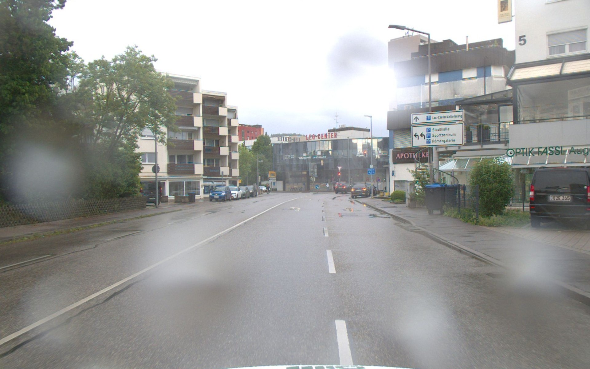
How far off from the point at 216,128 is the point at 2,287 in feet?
213

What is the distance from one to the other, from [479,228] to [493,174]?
3150 mm

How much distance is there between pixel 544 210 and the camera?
1598 centimetres

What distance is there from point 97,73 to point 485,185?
19963mm

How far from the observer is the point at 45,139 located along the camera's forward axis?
1956 centimetres

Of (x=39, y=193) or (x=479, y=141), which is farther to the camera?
(x=479, y=141)

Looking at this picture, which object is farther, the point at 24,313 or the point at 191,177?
the point at 191,177

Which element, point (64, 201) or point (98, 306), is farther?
point (64, 201)

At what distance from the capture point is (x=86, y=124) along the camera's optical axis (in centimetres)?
2489

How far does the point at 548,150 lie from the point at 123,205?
2352cm

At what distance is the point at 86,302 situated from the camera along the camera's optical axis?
21.1 ft

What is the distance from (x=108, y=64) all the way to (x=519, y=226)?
22240 millimetres

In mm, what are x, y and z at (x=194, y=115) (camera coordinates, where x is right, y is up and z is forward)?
(-13223, 7918, 62447)

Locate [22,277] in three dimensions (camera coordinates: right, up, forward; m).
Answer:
(-4.92, -1.62, 8.80)

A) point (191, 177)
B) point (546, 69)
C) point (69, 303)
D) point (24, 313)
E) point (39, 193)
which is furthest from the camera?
point (191, 177)

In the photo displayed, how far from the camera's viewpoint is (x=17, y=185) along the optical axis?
21.2 meters

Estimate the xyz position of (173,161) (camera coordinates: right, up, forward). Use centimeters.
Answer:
(-1688, 248, 6616)

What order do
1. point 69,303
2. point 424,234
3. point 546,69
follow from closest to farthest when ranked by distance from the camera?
point 69,303 < point 424,234 < point 546,69

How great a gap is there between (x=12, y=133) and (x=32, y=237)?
14.7ft

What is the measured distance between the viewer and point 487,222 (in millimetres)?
16847

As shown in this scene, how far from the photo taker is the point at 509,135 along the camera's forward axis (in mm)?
26571

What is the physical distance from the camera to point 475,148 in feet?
92.7

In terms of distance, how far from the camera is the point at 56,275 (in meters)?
8.68
